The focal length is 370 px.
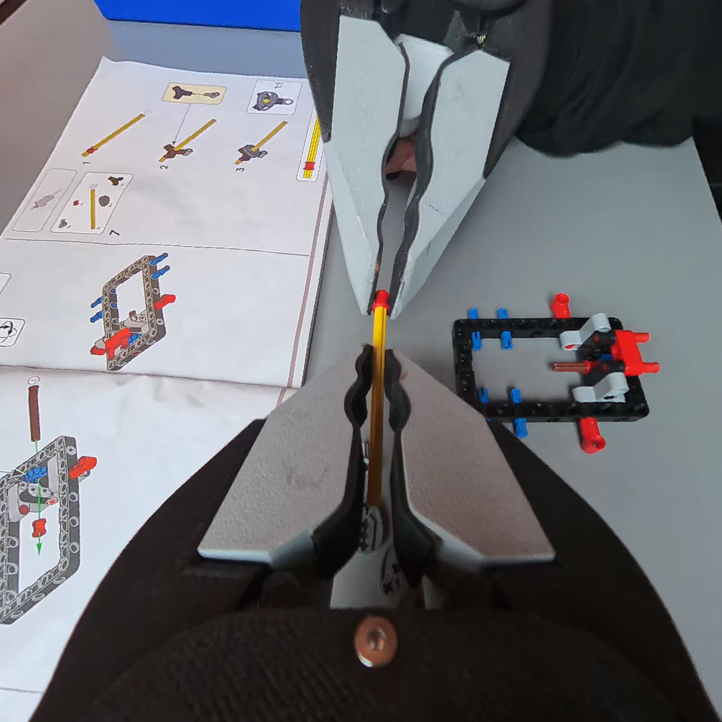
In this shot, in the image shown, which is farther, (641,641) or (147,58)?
(147,58)

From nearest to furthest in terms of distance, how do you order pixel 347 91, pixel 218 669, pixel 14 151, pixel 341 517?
pixel 218 669, pixel 341 517, pixel 347 91, pixel 14 151

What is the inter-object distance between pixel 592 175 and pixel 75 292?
333 millimetres

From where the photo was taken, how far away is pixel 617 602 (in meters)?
0.05

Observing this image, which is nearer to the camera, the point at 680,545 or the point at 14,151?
the point at 680,545

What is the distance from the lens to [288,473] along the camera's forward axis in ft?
0.26

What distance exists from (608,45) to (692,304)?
166mm

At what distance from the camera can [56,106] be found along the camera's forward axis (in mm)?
301

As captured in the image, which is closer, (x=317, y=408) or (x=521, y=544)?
(x=521, y=544)

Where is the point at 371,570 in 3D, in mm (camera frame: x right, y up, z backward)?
(5, -88, -148)

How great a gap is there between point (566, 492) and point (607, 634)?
0.088 feet

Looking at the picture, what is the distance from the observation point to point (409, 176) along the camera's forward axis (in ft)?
0.85

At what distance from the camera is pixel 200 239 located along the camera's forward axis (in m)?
0.23

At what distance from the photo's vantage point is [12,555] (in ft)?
0.50

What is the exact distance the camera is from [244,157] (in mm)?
265

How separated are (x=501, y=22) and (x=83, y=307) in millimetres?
233

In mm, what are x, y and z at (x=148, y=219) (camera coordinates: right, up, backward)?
(-130, 85, -240)

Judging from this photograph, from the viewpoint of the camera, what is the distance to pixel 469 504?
0.07 metres

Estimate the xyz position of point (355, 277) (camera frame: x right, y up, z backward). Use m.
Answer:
(-0.002, 0.033, -0.152)

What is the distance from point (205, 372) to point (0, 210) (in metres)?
0.19

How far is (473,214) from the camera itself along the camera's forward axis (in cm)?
24.1

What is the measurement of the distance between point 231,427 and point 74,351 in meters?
0.10

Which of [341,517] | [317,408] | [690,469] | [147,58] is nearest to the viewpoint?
[341,517]
